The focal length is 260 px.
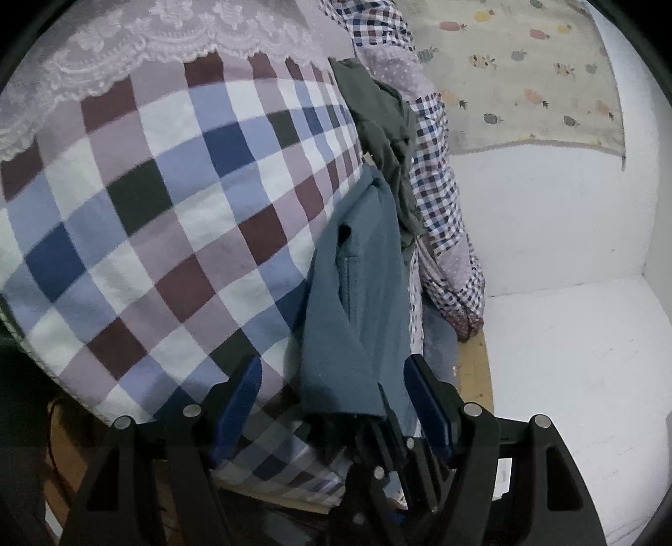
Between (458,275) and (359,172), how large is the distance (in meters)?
1.006

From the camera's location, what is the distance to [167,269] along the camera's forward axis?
8.4 cm

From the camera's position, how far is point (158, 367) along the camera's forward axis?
83 millimetres

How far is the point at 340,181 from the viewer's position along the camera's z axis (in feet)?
0.639

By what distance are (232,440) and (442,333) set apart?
1.305 meters

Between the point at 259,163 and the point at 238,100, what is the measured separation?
0.120 feet

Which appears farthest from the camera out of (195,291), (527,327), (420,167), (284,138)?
(527,327)

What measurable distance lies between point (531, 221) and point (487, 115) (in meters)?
0.709

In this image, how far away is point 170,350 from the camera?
0.290 ft

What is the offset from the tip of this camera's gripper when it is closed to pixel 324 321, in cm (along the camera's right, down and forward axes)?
(-0.3, -1.6, 1.6)

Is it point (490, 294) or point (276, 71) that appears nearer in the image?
point (276, 71)

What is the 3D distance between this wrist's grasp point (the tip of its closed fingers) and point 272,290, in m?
0.045

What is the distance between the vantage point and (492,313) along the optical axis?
1.545m

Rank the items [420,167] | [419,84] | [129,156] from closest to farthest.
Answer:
[129,156] < [419,84] < [420,167]

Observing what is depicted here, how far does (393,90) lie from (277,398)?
614 millimetres

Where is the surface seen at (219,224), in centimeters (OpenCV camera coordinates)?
(-4.7, -2.7, 9.9)

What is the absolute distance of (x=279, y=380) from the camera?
138 mm

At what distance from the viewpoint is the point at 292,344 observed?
145 mm

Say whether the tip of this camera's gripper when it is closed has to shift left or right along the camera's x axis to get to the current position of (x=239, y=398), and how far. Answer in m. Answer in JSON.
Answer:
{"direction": "left", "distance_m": 0.032}

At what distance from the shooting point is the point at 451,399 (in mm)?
77

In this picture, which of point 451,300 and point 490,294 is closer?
point 451,300

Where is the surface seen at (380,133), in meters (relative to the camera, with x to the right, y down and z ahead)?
(0.078, -0.246, 0.348)

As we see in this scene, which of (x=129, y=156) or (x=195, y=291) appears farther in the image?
(x=195, y=291)

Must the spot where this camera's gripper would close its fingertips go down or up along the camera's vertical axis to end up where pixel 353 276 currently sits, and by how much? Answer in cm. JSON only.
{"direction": "up", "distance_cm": 4.4}

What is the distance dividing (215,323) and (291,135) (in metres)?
0.115

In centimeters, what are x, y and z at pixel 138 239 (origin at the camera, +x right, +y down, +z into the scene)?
(-6.8, -1.8, 7.1)

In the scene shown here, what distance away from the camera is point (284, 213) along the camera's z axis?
0.131m
